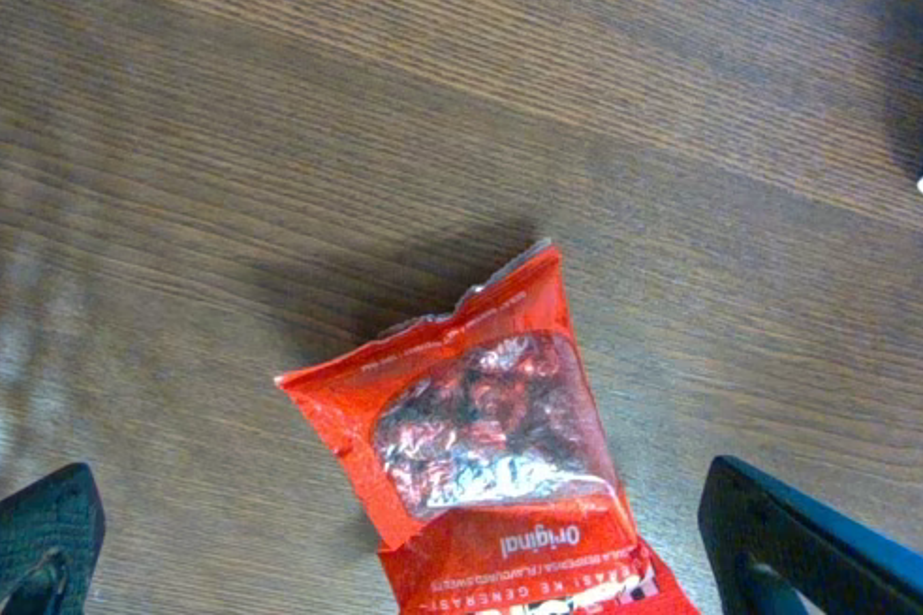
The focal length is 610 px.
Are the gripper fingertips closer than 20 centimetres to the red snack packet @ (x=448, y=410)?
Yes.
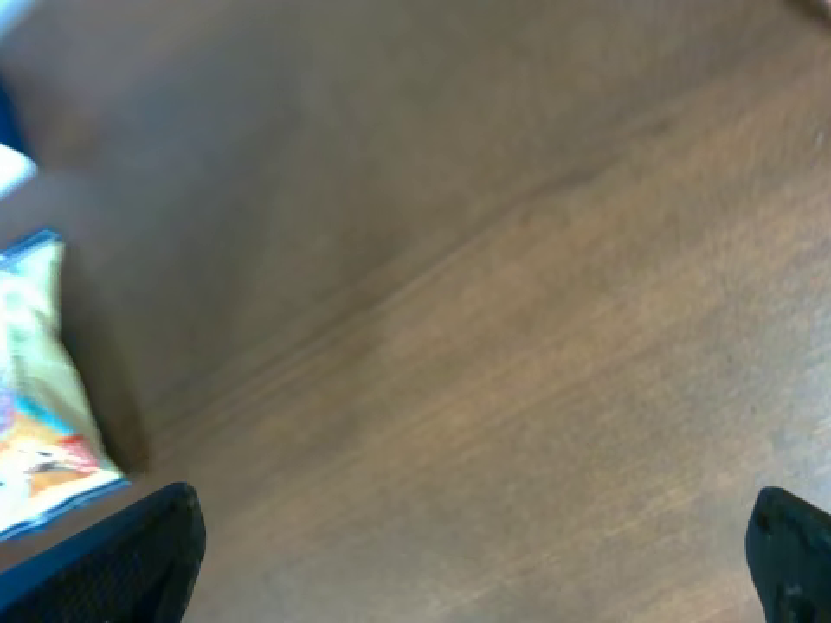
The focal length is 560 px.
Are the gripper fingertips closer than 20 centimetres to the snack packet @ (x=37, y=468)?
No.
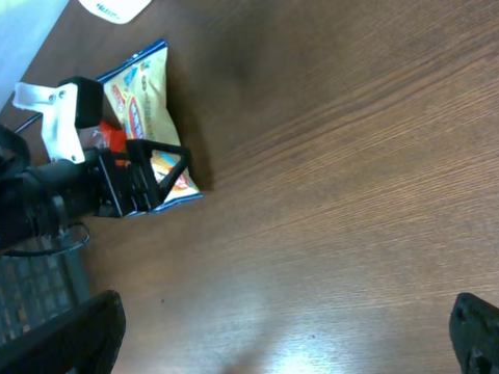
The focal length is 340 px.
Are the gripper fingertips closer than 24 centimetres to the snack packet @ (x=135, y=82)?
No.
